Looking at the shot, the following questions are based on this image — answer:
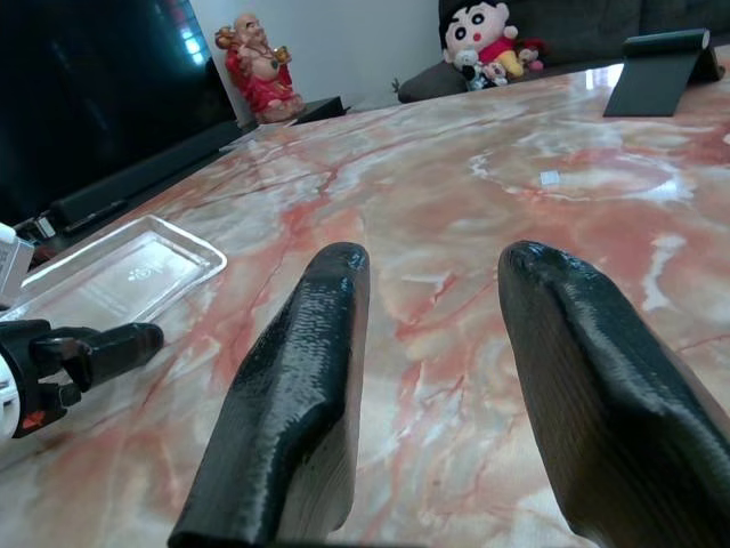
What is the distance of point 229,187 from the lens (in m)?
0.658

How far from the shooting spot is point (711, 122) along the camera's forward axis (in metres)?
0.405

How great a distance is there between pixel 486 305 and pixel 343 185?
295 mm

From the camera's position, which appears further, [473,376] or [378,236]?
[378,236]

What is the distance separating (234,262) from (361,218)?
0.403 ft

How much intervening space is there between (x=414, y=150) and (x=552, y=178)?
0.213m

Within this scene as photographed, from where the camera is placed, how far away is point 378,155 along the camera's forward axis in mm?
592

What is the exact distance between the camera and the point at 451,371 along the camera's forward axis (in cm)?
23.5

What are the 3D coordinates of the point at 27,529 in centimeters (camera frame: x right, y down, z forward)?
(-16.2, 12.7, 22.8)

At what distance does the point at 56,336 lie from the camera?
270 mm

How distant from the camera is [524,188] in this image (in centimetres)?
39.2

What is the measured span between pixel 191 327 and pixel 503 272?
0.297 meters

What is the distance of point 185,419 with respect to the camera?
262 mm

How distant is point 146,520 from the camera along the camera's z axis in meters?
0.211

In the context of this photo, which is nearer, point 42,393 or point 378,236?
point 42,393

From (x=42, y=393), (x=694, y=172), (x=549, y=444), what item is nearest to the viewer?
(x=549, y=444)

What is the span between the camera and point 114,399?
0.978 ft

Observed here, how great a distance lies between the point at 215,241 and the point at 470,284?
294 millimetres

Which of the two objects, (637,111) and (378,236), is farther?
(637,111)

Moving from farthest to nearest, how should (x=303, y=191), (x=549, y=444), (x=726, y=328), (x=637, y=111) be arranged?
(x=303, y=191) > (x=637, y=111) > (x=726, y=328) > (x=549, y=444)

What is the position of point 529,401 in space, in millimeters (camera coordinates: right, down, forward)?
(32, 25, 87)

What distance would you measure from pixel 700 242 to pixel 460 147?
0.301 meters

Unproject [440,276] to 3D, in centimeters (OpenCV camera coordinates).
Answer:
(5.3, 0.6, 31.1)
